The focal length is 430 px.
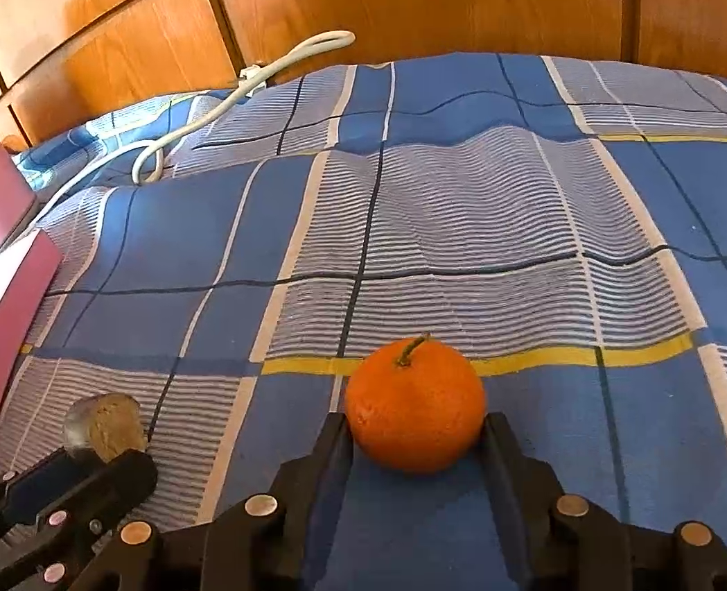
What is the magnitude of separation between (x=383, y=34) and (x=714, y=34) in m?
0.338

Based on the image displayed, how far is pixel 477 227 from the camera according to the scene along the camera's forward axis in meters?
0.187

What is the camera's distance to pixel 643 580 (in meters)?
0.054

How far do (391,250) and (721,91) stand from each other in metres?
0.334

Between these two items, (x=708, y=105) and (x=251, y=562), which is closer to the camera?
(x=251, y=562)

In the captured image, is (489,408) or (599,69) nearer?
(489,408)

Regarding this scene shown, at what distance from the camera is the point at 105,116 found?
16.06 inches

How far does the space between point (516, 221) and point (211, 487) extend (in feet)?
0.544

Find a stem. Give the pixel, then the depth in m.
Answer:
(405, 356), 0.110 m

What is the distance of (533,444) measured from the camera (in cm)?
11.5

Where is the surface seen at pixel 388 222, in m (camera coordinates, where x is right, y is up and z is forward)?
(0.012, 0.035, 0.203)

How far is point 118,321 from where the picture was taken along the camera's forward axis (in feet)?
0.674

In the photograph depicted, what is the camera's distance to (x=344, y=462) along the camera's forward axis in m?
0.106

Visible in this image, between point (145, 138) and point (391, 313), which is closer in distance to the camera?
point (391, 313)

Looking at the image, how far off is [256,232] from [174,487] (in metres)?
0.137

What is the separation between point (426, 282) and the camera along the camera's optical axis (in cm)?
17.2

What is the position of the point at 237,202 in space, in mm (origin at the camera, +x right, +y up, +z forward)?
(-76, 55, 243)

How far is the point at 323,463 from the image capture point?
0.308 ft
